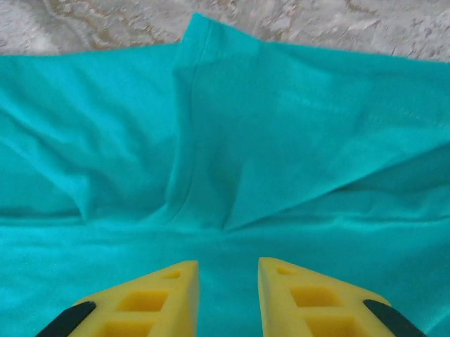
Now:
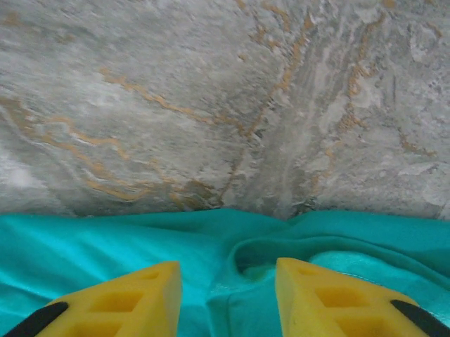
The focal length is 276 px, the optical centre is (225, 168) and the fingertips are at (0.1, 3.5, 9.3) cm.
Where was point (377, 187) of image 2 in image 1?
[332, 39]
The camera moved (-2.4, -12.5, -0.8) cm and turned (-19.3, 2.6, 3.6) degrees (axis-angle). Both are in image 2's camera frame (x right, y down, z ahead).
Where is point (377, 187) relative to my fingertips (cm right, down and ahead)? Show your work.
Match in image 1: (332, 39)
Lens distortion: small
Corrected for the turn = (332, 39) rotated by (19.3, -2.6, -3.6) degrees = (331, -106)
Shift in y = -106 − 187 = -293 px
Pixels from centre = -106 − 168 = -274 px
Depth = (focal length × move down − pixels from centre × move ahead) ÷ shift = (276 × (-12.5) − (-274) × (-0.8)) ÷ (-293) = (-3450 − 219.2) ÷ (-293) = -3669.2 ÷ (-293) = 12.5 cm
Right of the camera = (x − centre x) × depth ÷ focal length = (377 − 225) × 12.5 ÷ 276 = 6.9 cm
Down from the camera = (y − centre y) × depth ÷ focal length = (187 − 168) × 12.5 ÷ 276 = 0.9 cm
Offset = (right, down, depth) − fingertips = (6.9, 0.9, 12.5) − (0.1, 3.5, 9.3) = (6.8, -2.6, 3.2) cm
If I closed now, would that point be between the fingertips? no
